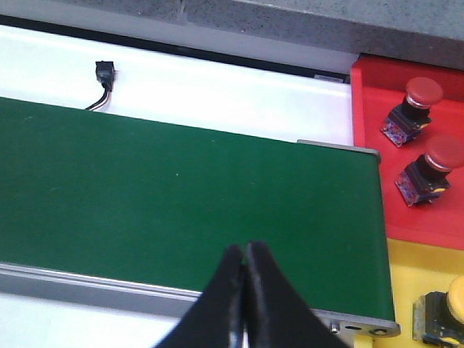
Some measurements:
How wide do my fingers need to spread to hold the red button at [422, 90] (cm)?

About 3.6 cm.

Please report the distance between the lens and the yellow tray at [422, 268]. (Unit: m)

About 0.373 m.

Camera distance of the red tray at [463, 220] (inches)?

About 16.1 in.

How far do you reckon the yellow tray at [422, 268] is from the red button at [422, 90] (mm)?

About 179 mm.

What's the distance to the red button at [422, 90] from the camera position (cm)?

About 40.8 cm.

